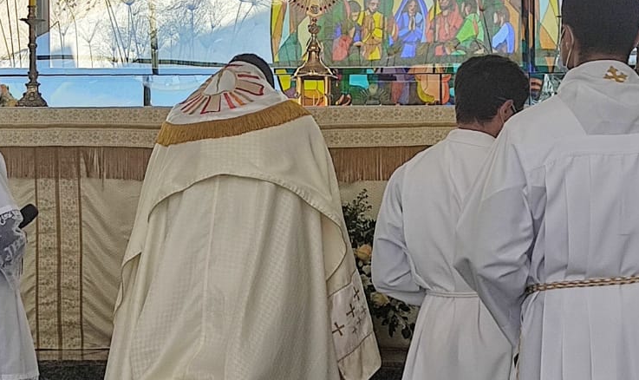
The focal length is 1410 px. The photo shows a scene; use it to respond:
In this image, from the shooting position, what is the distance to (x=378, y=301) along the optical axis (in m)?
6.03

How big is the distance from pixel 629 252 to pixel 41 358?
10.8 feet

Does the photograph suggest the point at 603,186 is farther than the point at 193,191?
No

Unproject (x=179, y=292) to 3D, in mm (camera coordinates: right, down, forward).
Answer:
(-522, 382, 5223)

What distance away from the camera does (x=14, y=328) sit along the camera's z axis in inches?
198

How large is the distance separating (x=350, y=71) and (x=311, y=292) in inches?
106

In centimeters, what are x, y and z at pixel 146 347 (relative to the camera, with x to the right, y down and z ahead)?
(-64, 58, 517)

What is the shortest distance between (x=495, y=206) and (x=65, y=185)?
3324 millimetres

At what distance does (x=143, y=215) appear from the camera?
214 inches

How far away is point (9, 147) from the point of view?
6542 mm

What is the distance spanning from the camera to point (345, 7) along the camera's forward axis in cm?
822

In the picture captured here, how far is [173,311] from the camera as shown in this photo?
17.1ft

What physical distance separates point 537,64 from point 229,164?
3.28 meters

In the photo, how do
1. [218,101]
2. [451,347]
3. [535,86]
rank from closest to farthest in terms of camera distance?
[451,347] < [218,101] < [535,86]

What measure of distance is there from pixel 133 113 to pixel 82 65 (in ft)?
7.35

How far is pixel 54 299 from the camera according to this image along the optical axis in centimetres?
651

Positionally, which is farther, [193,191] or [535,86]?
[535,86]

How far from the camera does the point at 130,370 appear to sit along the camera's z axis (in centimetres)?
518

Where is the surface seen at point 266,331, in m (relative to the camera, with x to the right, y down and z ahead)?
(-0.19, 0.51, 5.06)

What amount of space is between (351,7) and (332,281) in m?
3.24

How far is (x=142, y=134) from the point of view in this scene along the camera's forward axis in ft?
21.6

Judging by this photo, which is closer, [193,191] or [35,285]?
[193,191]

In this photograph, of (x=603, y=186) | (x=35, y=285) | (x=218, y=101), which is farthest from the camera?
(x=35, y=285)
